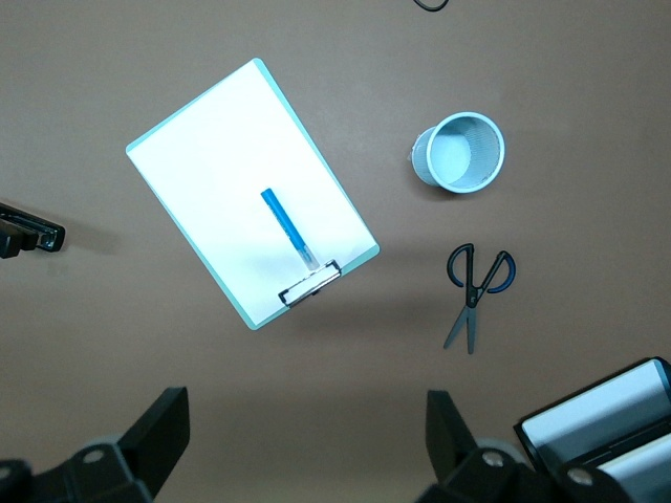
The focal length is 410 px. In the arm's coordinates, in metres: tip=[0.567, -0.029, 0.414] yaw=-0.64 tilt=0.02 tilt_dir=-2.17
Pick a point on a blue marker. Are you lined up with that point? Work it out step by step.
Blue marker: pixel (286, 226)
Going straight down, the gripper lands at: (327, 256)
Gap right in the picture ~ -0.054 m
Gap up in the picture ~ 0.043 m
Picture right, in the arm's axes = (cos(yaw), sin(yaw)) = (cos(-0.64), sin(-0.64)) = (0.802, -0.597)
Picture up, in the arm's axes = (-sin(yaw), cos(yaw)) = (0.597, 0.802)
Move = gap right * picture right + gap up * picture up = -0.054 * (0.802, -0.597) + 0.043 * (0.597, 0.802) = (-0.018, 0.067) m
New position = tip + move = (0.567, -0.029) + (-0.018, 0.067) = (0.549, 0.038) m
Length of the move = sqrt((-0.018)**2 + 0.067**2) = 0.069 m
Lined up (within 0.02 m)? 0.069 >= 0.02, so no
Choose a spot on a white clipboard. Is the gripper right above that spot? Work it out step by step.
White clipboard: pixel (252, 189)
Going straight down, the gripper lands at: (327, 256)
Gap right in the picture ~ -0.102 m
Gap up in the picture ~ 0.095 m
Picture right, in the arm's axes = (cos(yaw), sin(yaw)) = (cos(-0.64), sin(-0.64)) = (0.802, -0.597)
Picture up, in the arm's axes = (-sin(yaw), cos(yaw)) = (0.597, 0.802)
Move = gap right * picture right + gap up * picture up = -0.102 * (0.802, -0.597) + 0.095 * (0.597, 0.802) = (-0.025, 0.137) m
New position = tip + move = (0.567, -0.029) + (-0.025, 0.137) = (0.542, 0.108) m
Length of the move = sqrt((-0.025)**2 + 0.137**2) = 0.139 m
Lined up (within 0.02 m)? 0.139 >= 0.02, so no
